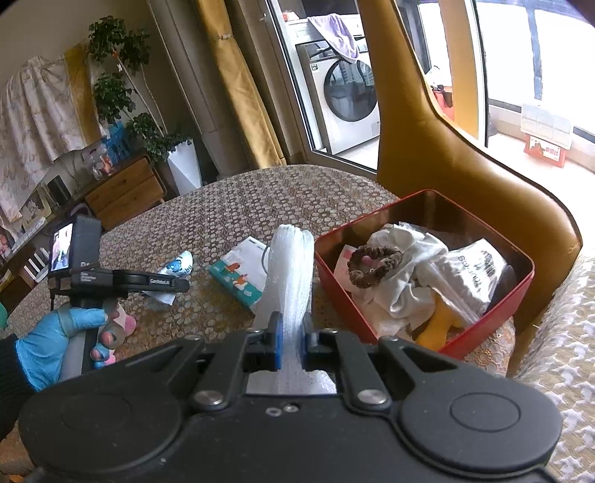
Which sits closer to the camera, the spot at pixel 208,118 or the spot at pixel 109,236, in this frame?
(A) the spot at pixel 109,236
(B) the spot at pixel 208,118
Answer: A
how far is it the spot at pixel 209,94 to the spot at pixel 316,352
(A) 1.4 ft
(B) 5.9 ft
(C) 12.3 ft
(D) 2.9 ft
Answer: B
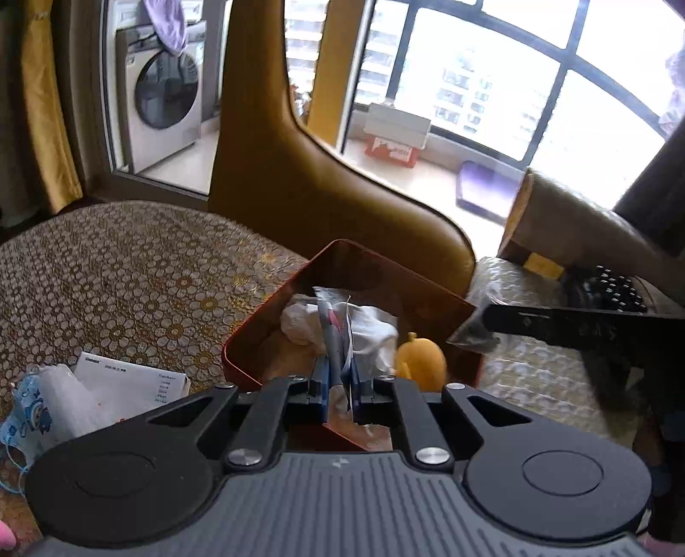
Which sits closer to the camera, the spot at pixel 313,331 or the spot at pixel 225,357, in this frame?
(A) the spot at pixel 313,331
(B) the spot at pixel 225,357
Answer: B
how far is it the spot at pixel 157,199 to the spot at pixel 291,410
(A) 4.4 ft
(B) 7.2 ft
Answer: A
